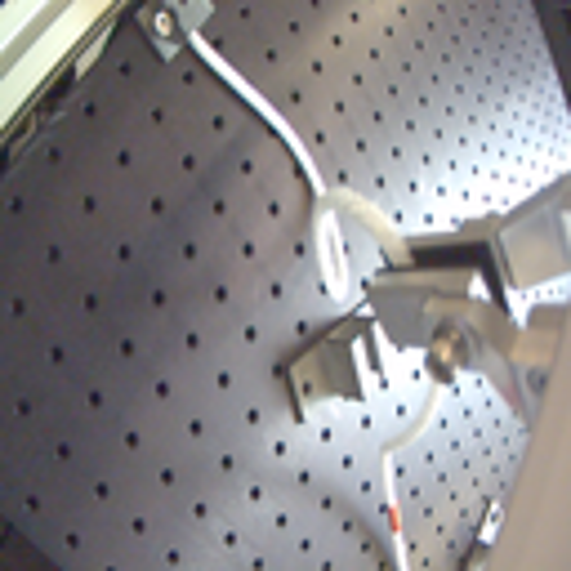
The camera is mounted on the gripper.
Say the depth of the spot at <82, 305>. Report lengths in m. 0.21
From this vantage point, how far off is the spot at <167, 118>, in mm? 228
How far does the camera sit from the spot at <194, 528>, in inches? 9
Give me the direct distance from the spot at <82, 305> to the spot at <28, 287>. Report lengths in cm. 3
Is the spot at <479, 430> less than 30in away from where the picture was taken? yes
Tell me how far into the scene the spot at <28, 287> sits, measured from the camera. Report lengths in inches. 8
